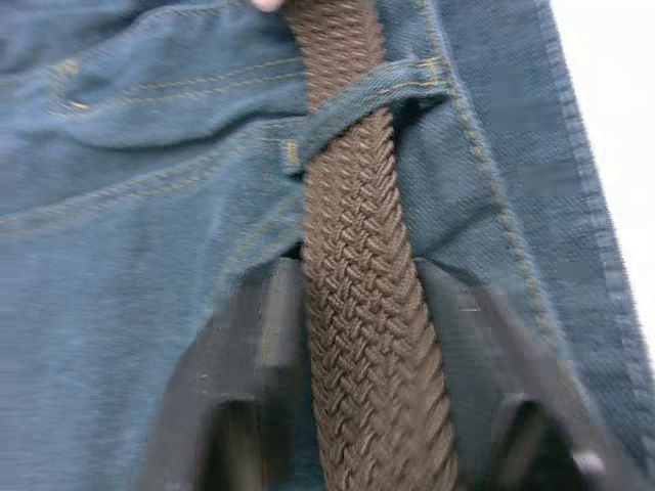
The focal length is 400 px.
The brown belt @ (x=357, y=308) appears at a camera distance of eight centimetres.
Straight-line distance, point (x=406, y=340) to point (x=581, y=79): nine centimetres.
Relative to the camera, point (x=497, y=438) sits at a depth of six centimetres.
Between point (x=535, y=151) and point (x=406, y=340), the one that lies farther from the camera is point (x=535, y=151).
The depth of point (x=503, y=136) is eleven centimetres.
